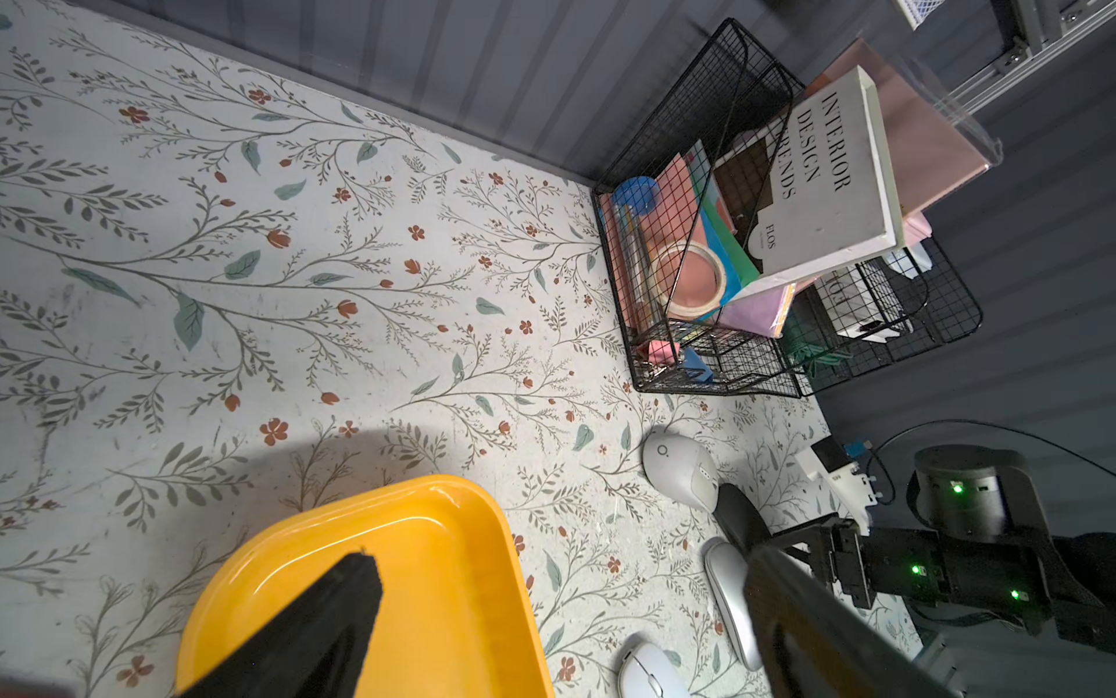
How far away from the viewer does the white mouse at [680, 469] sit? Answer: Around 42 cm.
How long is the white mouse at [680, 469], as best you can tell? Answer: About 9 cm, I think.
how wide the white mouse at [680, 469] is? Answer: Around 6 cm, I'd say.
